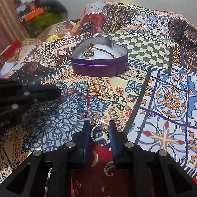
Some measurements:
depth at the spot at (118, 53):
18.7 centimeters
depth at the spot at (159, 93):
15.3 centimeters
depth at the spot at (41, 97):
11.3 centimeters
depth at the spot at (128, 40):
23.7 centimeters
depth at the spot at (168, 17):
41.0 centimeters
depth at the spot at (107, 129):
12.4 centimeters
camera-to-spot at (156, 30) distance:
40.6 centimeters
